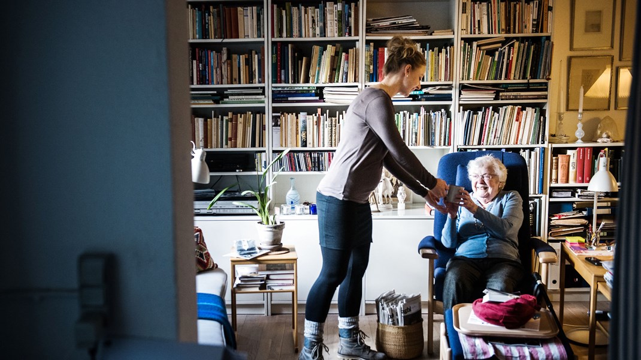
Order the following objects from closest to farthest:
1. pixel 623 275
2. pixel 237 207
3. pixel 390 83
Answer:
pixel 623 275, pixel 390 83, pixel 237 207

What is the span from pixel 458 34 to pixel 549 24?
610 millimetres

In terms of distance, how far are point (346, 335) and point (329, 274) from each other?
1.61ft

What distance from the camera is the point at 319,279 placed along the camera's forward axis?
8.49 feet

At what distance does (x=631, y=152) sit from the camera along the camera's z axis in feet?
3.42

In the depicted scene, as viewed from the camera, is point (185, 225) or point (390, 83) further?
point (390, 83)

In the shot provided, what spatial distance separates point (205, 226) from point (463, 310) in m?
1.89

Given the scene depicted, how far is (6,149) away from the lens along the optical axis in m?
1.09

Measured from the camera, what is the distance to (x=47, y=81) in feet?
3.55

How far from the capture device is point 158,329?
113cm

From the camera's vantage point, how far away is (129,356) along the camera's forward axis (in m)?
1.10

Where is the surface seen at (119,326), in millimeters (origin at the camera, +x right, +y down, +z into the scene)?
(-436, 318, 1122)

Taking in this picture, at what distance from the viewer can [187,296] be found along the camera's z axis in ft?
3.93

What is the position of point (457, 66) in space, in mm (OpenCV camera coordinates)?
(949, -779, 3566)

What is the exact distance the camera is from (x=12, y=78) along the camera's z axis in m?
1.08

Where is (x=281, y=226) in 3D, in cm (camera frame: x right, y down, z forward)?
(-23, 27, 305)

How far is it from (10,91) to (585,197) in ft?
12.0

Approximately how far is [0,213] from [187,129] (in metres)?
0.43

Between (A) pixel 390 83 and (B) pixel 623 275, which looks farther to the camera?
(A) pixel 390 83

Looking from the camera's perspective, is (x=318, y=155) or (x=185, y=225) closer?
(x=185, y=225)

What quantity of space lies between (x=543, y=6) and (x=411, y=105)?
109 centimetres

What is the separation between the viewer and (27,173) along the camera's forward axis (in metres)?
1.09

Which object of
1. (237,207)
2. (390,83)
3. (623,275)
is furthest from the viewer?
(237,207)
